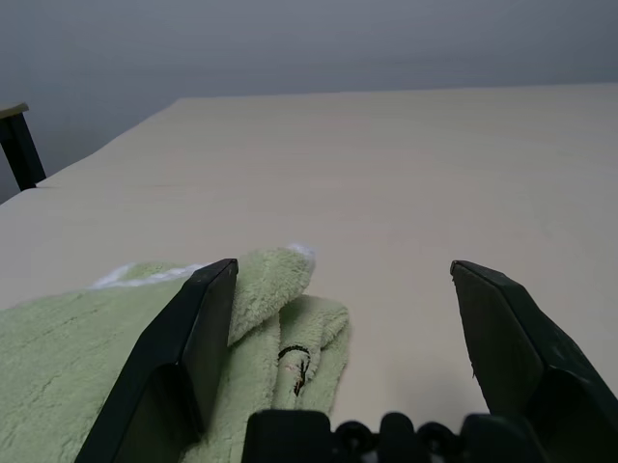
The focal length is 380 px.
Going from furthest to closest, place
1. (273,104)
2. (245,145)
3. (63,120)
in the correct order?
(63,120)
(273,104)
(245,145)

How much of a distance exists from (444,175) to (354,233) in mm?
150

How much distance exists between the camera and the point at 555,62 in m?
0.758

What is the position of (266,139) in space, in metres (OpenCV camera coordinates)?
(-0.055, -0.126, 0.493)

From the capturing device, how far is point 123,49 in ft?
2.708

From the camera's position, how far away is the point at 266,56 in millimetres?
782

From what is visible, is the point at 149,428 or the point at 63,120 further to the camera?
the point at 63,120

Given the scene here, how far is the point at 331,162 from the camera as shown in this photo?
0.406 m

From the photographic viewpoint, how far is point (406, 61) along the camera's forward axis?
76.6 cm

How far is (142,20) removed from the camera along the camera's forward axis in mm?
789

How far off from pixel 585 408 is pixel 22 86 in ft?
3.922

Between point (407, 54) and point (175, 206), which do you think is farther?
point (407, 54)

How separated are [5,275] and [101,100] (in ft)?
2.630

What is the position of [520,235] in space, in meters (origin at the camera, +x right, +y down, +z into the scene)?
(0.149, -0.001, 0.268)

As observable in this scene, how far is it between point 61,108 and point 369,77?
2.458 ft

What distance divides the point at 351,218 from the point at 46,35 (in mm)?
932

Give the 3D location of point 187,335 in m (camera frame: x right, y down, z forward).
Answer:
(-0.025, 0.020, 0.079)

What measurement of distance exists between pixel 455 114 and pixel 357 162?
0.908 ft

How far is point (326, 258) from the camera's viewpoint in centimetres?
24.6

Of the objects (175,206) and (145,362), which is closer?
(145,362)

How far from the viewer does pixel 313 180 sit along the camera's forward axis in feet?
1.195

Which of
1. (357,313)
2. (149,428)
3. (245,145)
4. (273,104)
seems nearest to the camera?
(149,428)

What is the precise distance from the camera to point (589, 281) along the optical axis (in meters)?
0.220
